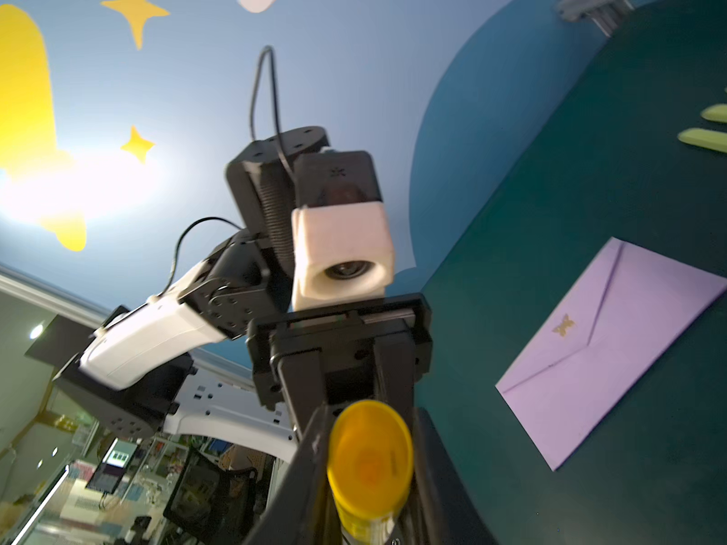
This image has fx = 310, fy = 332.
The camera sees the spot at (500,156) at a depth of 58.6 centimetres.
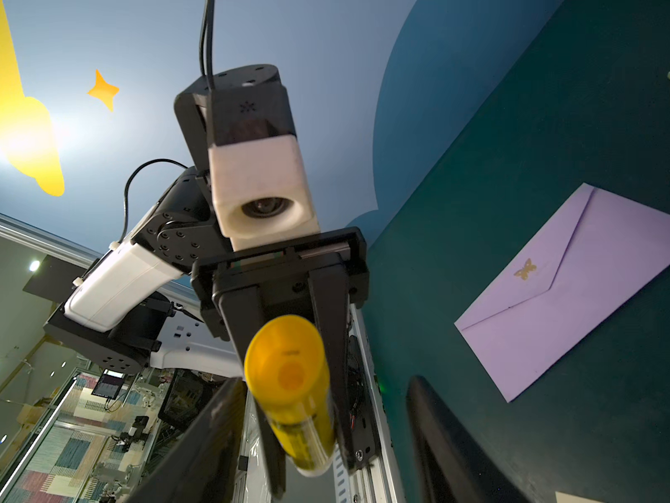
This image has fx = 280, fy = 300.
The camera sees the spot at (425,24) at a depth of 47.4 centimetres.
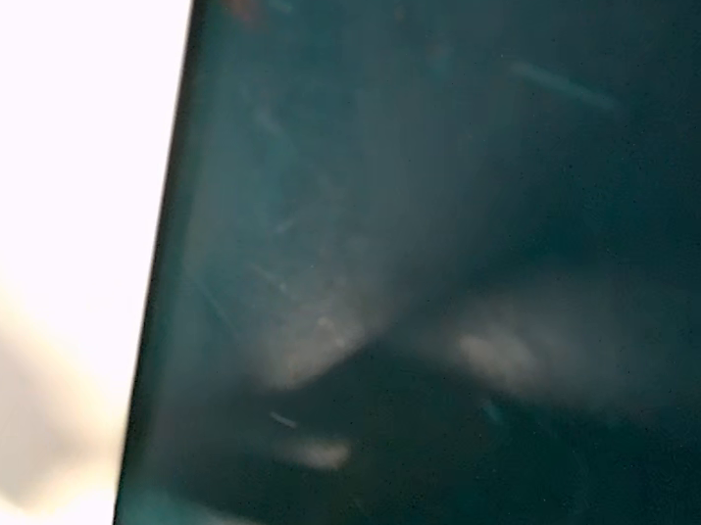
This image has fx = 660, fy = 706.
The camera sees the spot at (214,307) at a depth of 9.0 centimetres.
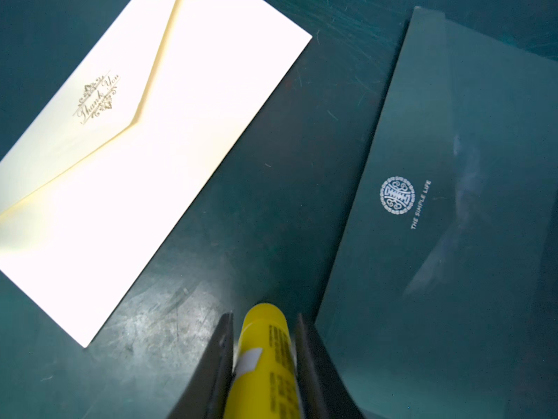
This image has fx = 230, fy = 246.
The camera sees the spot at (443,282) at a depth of 14.3 centimetres.
